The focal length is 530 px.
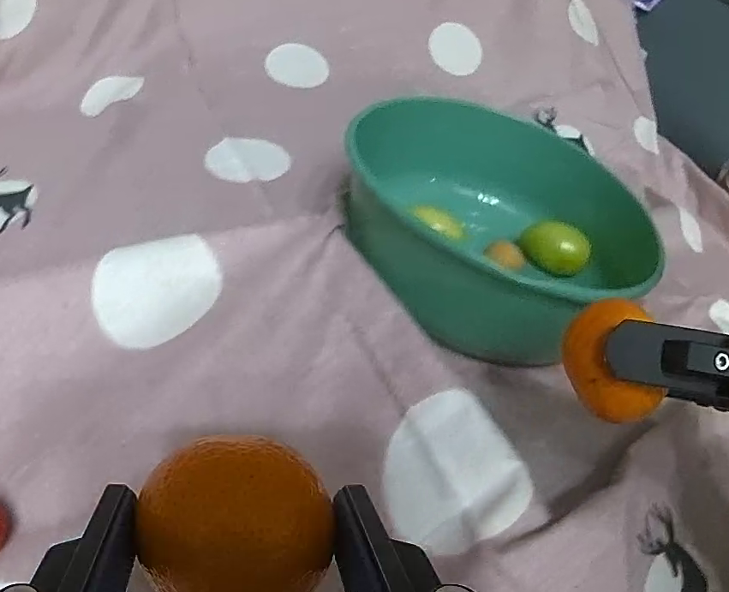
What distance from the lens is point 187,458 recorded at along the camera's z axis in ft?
0.332

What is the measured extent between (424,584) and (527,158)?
0.362 m

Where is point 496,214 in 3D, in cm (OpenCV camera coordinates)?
(10.4, -6.4, 39.9)

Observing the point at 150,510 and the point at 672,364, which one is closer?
the point at 150,510

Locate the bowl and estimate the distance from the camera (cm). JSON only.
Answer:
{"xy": [447, 282], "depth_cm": 25.2}

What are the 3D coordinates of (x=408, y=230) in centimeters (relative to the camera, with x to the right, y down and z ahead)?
(2.1, -3.1, 25.2)

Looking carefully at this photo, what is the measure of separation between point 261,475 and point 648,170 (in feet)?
2.286

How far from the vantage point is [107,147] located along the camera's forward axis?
384 mm

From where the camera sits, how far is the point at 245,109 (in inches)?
18.36

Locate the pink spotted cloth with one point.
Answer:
(69, 254)

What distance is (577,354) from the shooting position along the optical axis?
169 mm

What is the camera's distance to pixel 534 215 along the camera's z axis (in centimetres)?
39.9

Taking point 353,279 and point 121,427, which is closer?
point 121,427

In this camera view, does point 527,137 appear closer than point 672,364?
No

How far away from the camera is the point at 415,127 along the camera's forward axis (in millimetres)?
367

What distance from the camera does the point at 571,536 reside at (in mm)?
176

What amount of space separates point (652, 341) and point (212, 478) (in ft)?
0.438

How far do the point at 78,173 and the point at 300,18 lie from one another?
0.334m

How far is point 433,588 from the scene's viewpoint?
81 mm
